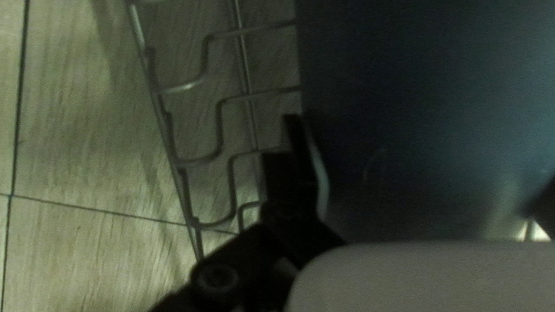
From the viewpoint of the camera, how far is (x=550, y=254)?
0.278 ft

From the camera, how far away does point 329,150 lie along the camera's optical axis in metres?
0.13

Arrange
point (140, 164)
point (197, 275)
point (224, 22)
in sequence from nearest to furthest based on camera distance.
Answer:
point (197, 275)
point (224, 22)
point (140, 164)

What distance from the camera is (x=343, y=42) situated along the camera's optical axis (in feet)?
0.33

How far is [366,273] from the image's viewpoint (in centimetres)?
7.8

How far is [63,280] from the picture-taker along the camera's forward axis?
9.27 inches

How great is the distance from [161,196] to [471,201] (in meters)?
0.14

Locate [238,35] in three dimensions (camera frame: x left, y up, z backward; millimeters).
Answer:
(16, 48, -184)

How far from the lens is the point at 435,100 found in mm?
99

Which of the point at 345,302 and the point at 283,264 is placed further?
the point at 283,264

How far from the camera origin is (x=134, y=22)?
0.573 ft

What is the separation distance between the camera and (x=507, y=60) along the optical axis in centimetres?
9.0

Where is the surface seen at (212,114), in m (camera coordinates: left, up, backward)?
(0.028, 0.018, -0.200)

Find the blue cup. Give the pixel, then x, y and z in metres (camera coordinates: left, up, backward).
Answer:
(459, 23), at (-0.032, 0.024, -0.086)

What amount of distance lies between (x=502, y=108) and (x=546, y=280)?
1.37 inches

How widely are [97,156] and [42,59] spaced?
0.05m

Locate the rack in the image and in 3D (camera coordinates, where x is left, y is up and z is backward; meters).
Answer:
(157, 90), at (0.050, 0.028, -0.190)

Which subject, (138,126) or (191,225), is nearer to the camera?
(138,126)

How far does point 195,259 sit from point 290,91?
0.10 metres
